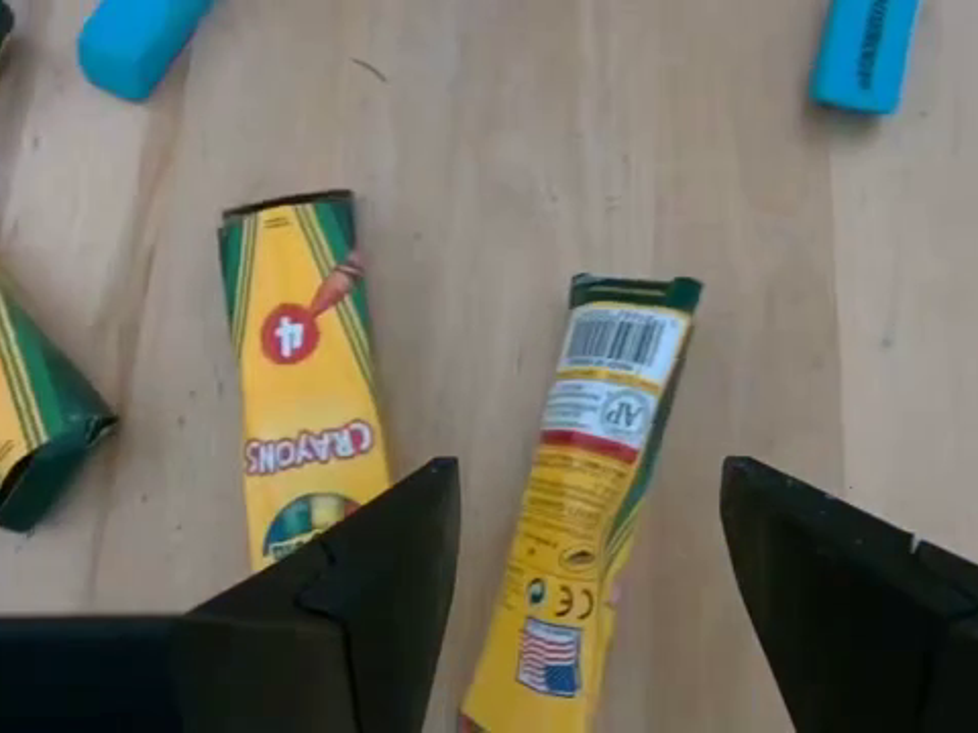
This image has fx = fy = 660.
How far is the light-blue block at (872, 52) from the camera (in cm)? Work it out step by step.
True size ≈ 2.2 cm
Opposite edges: (821, 42), (905, 59)
Size in pixels = √((905 - 821)² + (59 - 42)²) = 86 px
Distance = focal length · true size / size in pixels = 660 · 2.2 / 86 = 16.9 cm
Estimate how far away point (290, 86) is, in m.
0.195
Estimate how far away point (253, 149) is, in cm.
19.1
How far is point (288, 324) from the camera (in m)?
0.160
